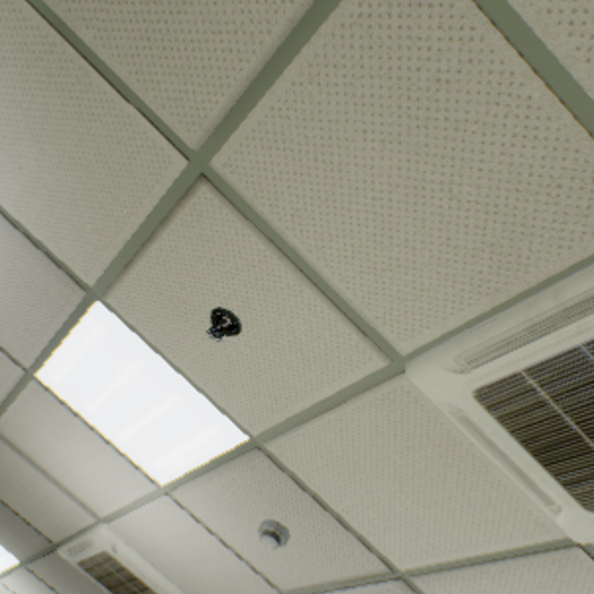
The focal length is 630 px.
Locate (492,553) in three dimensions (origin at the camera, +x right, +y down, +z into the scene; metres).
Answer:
(0.84, 1.11, 2.72)

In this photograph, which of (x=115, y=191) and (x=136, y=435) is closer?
(x=115, y=191)

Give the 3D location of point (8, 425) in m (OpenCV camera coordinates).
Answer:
(-1.85, 0.83, 4.04)

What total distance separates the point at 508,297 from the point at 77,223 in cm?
169

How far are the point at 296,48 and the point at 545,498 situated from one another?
177 cm

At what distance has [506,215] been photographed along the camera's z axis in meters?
1.76

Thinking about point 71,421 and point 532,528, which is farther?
point 71,421

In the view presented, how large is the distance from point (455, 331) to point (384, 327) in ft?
0.80

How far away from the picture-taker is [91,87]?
2.11 meters

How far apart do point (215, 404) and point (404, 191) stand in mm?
1521

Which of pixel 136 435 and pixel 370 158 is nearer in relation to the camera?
pixel 370 158

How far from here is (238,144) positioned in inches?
78.6

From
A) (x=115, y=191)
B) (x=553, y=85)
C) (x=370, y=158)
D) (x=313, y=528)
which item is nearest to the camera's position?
(x=553, y=85)

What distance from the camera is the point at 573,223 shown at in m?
1.69

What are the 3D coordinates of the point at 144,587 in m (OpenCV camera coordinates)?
(-1.11, 2.11, 4.57)

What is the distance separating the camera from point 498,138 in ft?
5.39

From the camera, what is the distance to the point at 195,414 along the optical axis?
3.03 meters

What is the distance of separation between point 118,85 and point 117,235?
24.9 inches

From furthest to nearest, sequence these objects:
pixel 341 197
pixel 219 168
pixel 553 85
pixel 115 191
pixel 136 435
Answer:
pixel 136 435 → pixel 115 191 → pixel 219 168 → pixel 341 197 → pixel 553 85

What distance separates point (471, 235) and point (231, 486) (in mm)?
2059

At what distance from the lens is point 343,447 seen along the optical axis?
2.70m

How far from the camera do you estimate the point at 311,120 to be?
72.5 inches

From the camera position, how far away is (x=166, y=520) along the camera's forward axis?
388 centimetres
